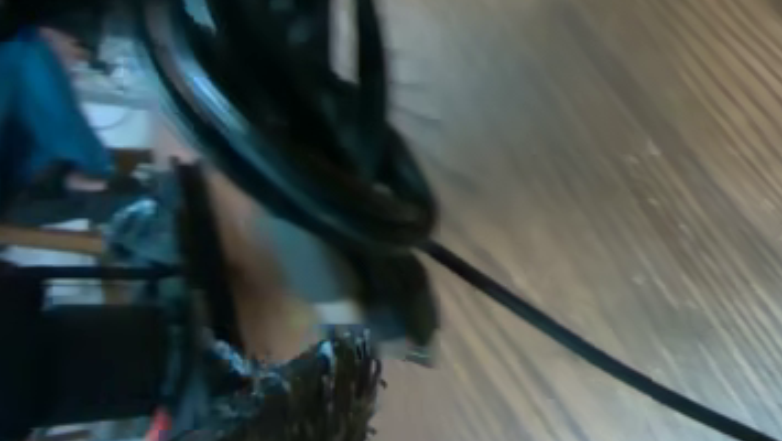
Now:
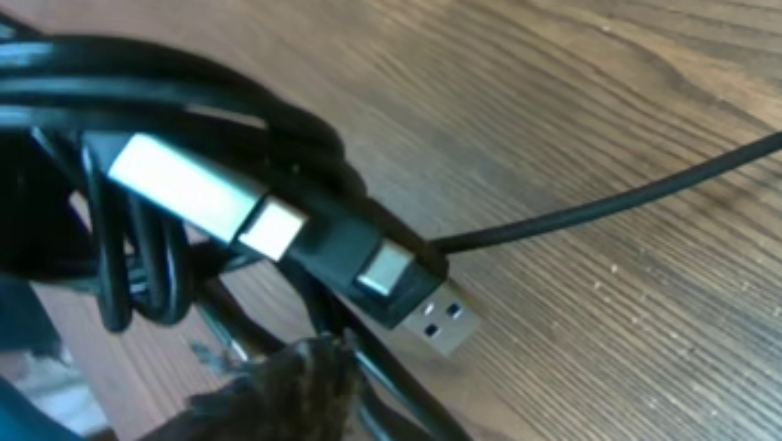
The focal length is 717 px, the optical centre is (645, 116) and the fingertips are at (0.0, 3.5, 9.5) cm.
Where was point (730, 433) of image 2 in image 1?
[698, 327]
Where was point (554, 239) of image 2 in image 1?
[607, 107]
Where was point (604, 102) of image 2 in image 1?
out of view
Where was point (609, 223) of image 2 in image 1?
[665, 110]
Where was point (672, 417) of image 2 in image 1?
[652, 296]
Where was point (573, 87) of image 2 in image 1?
out of view
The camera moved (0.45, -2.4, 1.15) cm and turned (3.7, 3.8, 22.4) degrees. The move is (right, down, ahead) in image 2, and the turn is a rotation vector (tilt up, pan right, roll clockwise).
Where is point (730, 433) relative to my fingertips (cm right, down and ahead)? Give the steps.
Match in image 1: (698, 327)
Lens distortion: small
With the camera's turn undone = (698, 327) rotated by (-3.7, -3.8, -22.4) degrees = (739, 348)
Shift in y = 348 - 433 = -85 px
Pixels from centre = 348 - 116 = 232 px
Depth = (focal length · move down - pixels from centre · move ahead) / shift = (717 · (-2.4) - 232 · 1.15) / (-85) = (-1720.8 - 266.8) / (-85) = -1987.6 / (-85) = 23.4 cm
Right of the camera = (x - centre x) · depth / focal length = (730 - 645) · 23.4 / 717 = 2.8 cm
Down from the camera = (y - centre y) · depth / focal length = (433 - 116) · 23.4 / 717 = 10.3 cm
Offset = (right, down, depth) - fingertips = (2.8, 10.3, 23.4) - (0.0, 3.5, 9.5) = (2.8, 6.8, 13.9) cm
Is that point where the fingertips would close? no
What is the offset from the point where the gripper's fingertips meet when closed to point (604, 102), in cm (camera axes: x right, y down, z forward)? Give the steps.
Match in image 1: out of view, so can't triangulate
Depth by eye ≈ 26.6 cm
Right of the camera = (x - centre x) · depth / focal length = (604 - 645) · 26.6 / 717 = -1.5 cm
Down from the camera = (y - centre y) · depth / focal length = (102 - 116) · 26.6 / 717 = -0.5 cm
Offset = (right, down, depth) - fingertips = (-1.5, -0.5, 26.6) - (0.0, 3.5, 9.5) = (-1.5, -4.0, 17.1) cm
Is that point where the fingertips would close? no
